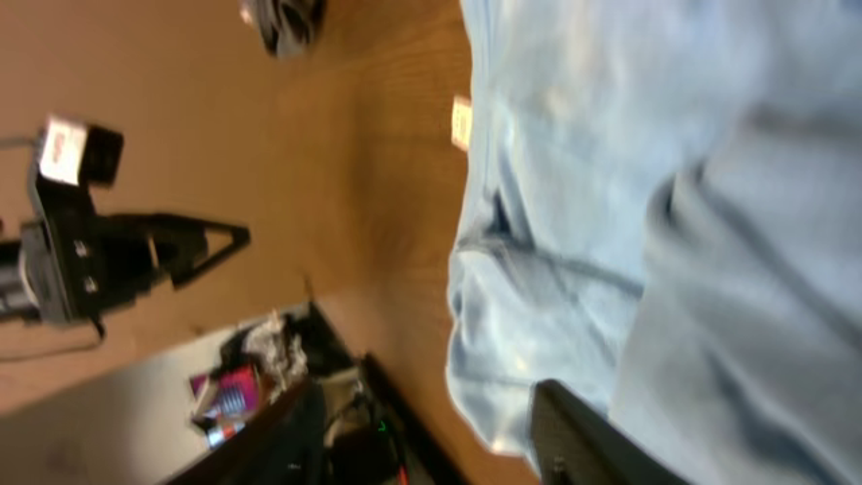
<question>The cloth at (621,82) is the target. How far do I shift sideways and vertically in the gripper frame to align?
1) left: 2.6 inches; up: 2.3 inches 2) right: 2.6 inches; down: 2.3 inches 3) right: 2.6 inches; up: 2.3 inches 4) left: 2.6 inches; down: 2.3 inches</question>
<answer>3) right: 2.6 inches; up: 2.3 inches</answer>
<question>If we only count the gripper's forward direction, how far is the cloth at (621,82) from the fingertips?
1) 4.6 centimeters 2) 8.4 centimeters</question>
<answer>2) 8.4 centimeters</answer>
